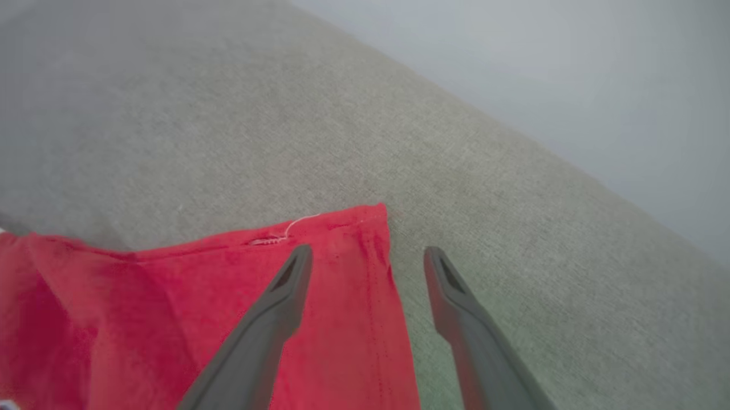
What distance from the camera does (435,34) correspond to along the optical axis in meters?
0.332

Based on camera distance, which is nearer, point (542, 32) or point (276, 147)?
point (276, 147)

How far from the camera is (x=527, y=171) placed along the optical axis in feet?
0.652

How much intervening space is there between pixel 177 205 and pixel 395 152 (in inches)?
5.59

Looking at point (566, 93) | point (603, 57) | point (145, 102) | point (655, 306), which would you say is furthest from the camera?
point (566, 93)

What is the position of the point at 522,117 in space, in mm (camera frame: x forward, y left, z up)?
(339, -189, 105)

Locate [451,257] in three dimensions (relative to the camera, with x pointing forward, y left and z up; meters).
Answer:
(0.161, -0.049, -0.030)

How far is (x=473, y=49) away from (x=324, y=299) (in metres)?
0.316

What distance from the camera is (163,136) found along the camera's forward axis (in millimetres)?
195

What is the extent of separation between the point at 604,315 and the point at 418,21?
340 mm

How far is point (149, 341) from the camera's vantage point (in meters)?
0.130

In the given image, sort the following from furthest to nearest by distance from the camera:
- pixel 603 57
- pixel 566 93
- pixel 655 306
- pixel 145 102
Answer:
pixel 566 93
pixel 603 57
pixel 145 102
pixel 655 306

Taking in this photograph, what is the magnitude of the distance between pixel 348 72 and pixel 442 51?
17.1 centimetres

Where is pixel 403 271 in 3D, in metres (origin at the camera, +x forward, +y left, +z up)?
(0.156, -0.021, -0.037)

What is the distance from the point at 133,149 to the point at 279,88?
4.32 inches

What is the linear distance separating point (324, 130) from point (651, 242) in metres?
0.231

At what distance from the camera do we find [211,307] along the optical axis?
0.144m

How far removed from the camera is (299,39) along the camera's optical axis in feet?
0.831

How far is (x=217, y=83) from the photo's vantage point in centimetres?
22.0

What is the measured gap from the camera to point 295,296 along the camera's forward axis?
0.083m

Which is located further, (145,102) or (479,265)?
(145,102)

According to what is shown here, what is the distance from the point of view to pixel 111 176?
18.1cm

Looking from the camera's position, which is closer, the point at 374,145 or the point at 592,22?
the point at 374,145
